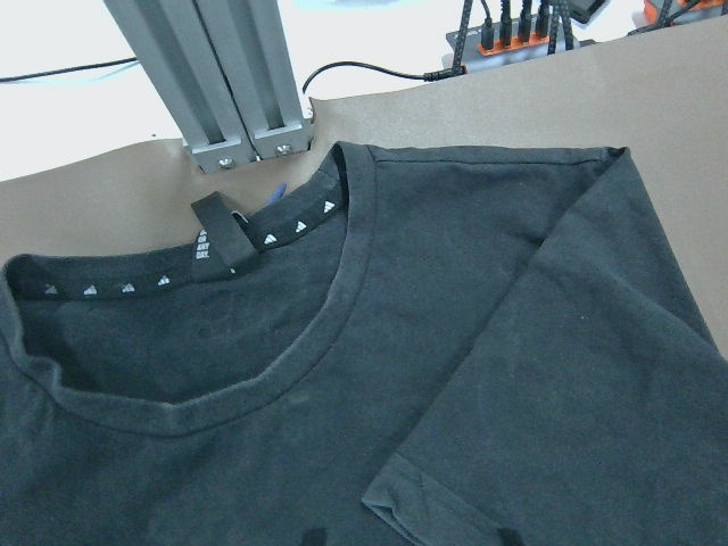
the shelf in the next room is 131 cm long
<question>farther from camera: the point at (546,388) or the surface at (534,42)? Reply in plain English.</question>
<answer>The surface at (534,42), by depth.</answer>
<question>How far from the camera would you say the surface at (581,375) is? Reply in plain English.</question>
<answer>10.1 inches or so.</answer>
<question>So how far is the surface at (534,42) from the surface at (356,198)? Reply in plain English.</question>
<answer>Straight line: 9.4 inches.</answer>
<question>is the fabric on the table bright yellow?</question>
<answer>no, it's dark</answer>
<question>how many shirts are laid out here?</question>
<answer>just one</answer>
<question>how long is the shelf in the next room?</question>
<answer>131 cm</answer>
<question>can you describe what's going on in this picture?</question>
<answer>a dark shirt is laid out on a light brown surface, with part of it folded over. behind it there's a grey metal post bolted down near the edge, and some black cables with an orange strip they plug into. the inside of the collar has a row of small white logos on it.</answer>
